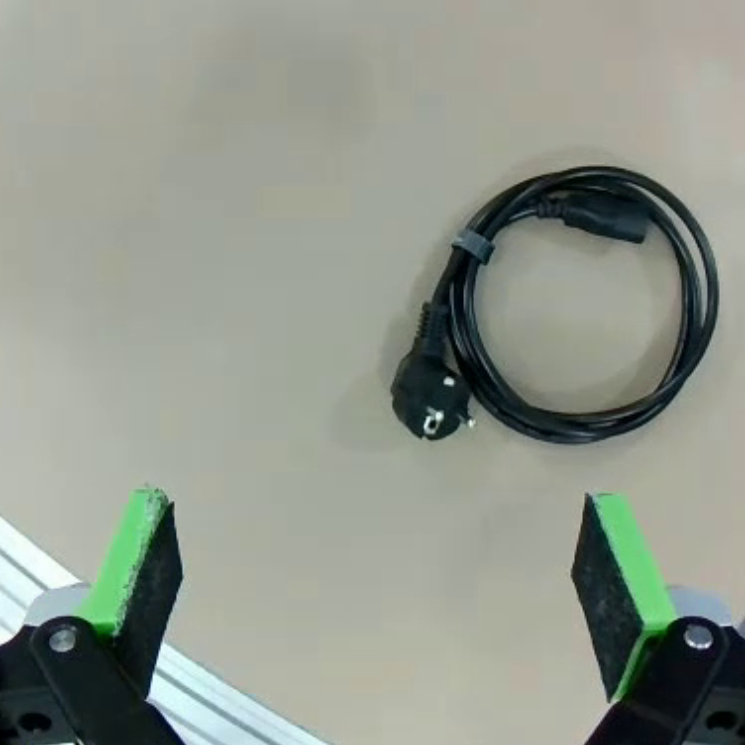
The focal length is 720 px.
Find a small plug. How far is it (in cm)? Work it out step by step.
Location: (426, 391)
Edge pixels: (421, 320), (436, 438)
Apparent size = sqrt((436 - 421)^2 + (438 - 320)^2) = 119 px
Actual size: about 6.2 cm
Depth = focal length * actual size / apparent size = 720 * 6.2 / 119 = 37.5 cm
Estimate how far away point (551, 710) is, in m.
0.37
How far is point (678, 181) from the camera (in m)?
0.38
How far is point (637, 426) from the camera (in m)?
0.36
